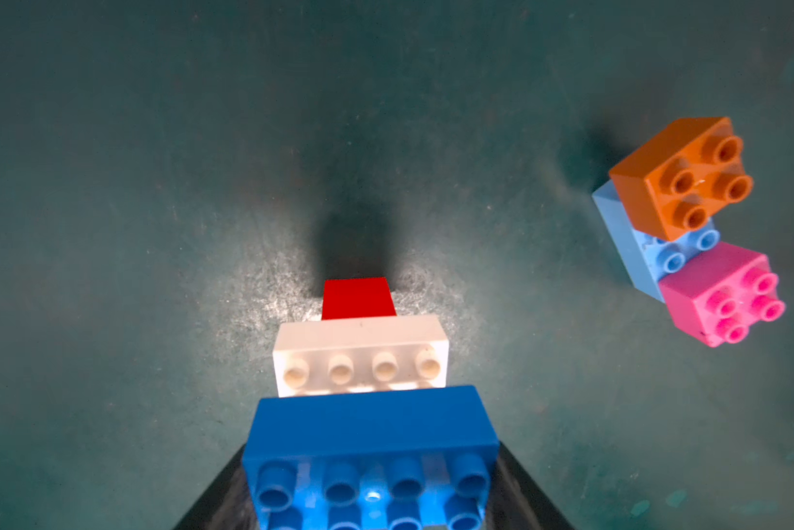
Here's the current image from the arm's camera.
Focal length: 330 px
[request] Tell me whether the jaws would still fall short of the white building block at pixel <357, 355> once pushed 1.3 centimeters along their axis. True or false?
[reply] true
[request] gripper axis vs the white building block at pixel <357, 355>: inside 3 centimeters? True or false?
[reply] true
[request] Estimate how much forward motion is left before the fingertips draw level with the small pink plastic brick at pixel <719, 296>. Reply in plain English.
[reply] Counting only the direction the gripper points, the small pink plastic brick at pixel <719, 296> is ahead of the jaw tips by 0.058 meters.
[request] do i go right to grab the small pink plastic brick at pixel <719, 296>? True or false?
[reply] true
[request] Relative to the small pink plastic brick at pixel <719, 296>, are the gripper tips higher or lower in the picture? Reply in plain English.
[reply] The gripper tips are lower in the picture.
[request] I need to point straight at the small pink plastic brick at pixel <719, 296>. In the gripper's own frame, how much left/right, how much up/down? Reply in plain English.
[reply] The sideways and vertical offset from the gripper's axis to the small pink plastic brick at pixel <719, 296> is 0.148 meters to the right and 0.022 meters up.
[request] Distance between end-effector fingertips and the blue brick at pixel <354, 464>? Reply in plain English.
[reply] The distance from the fingertips to the blue brick at pixel <354, 464> is 0.021 meters.
